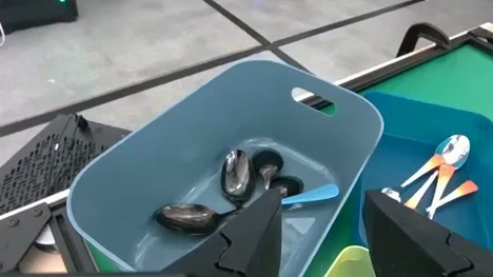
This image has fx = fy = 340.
For the fingers to line up with the light blue bin located at (x=240, y=114), the hand should shift 2.9 inches left.
Aligning the TCP with the spoon located at (x=238, y=174) requires a shift to the left.
